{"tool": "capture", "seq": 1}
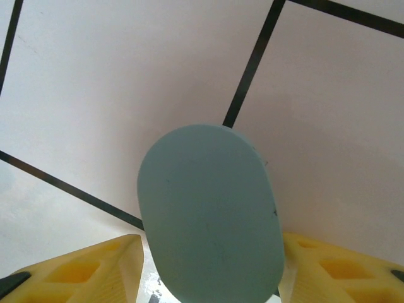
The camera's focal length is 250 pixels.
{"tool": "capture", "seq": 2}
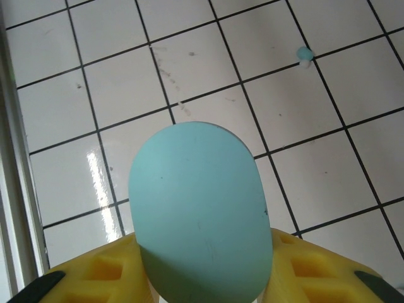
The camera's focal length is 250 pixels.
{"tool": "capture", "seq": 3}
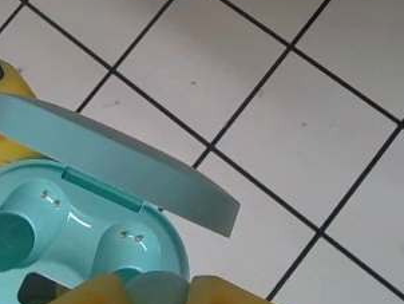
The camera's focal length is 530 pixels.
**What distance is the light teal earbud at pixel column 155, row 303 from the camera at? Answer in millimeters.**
87

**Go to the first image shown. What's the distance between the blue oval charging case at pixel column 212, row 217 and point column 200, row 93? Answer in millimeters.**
46

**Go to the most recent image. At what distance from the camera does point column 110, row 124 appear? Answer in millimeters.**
410

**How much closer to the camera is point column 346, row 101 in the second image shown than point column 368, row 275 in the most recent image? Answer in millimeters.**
77

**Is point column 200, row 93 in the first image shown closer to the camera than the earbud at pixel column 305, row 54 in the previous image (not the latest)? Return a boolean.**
true

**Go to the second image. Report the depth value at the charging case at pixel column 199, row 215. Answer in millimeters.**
71

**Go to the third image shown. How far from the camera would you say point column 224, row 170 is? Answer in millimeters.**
403

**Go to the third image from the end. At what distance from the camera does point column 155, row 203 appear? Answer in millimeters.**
80

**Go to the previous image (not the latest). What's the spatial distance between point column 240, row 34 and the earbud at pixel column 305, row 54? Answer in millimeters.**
91

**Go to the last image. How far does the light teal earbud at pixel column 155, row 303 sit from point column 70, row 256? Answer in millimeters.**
45

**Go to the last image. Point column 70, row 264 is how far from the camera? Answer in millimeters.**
125

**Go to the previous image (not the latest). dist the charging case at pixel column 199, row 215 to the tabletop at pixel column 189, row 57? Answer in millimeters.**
308

